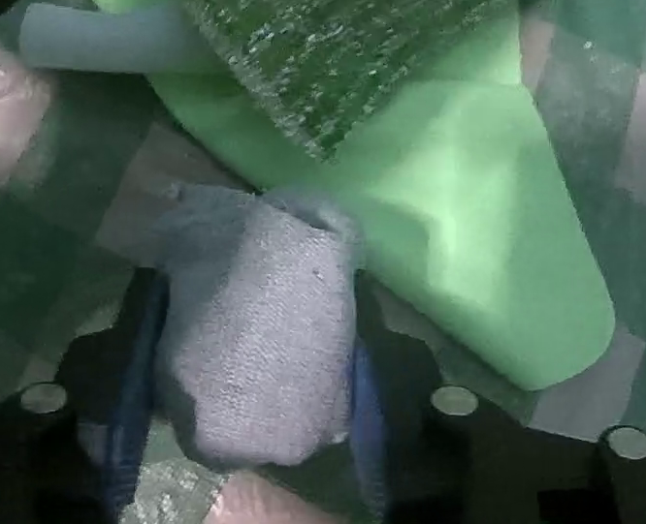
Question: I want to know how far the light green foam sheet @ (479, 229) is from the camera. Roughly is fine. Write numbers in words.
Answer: fourteen centimetres

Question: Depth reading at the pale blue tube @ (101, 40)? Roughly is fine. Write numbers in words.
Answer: thirteen centimetres

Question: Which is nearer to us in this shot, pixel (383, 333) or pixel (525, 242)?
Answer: pixel (383, 333)

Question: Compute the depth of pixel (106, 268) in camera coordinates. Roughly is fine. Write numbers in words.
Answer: fourteen centimetres

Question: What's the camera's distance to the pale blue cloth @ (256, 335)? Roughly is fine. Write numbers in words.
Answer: ten centimetres

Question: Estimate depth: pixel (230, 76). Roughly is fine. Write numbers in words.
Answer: fourteen centimetres

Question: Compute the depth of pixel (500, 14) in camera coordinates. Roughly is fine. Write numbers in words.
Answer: fourteen centimetres

